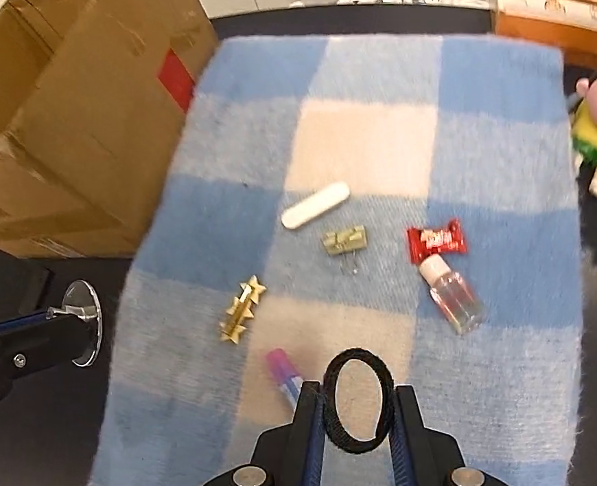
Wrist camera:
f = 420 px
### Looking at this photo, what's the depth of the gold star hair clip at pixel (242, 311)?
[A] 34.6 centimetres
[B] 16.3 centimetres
A

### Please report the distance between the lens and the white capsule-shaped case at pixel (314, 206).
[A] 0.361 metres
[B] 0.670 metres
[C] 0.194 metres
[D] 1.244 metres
A

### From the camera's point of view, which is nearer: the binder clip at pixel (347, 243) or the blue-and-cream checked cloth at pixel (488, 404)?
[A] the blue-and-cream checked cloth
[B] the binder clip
A

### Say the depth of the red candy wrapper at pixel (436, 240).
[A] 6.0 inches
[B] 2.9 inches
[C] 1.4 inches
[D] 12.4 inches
D

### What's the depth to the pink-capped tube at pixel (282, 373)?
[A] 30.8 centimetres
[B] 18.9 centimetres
A

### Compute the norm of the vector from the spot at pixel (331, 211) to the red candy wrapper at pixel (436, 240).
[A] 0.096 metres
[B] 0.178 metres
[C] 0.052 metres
A

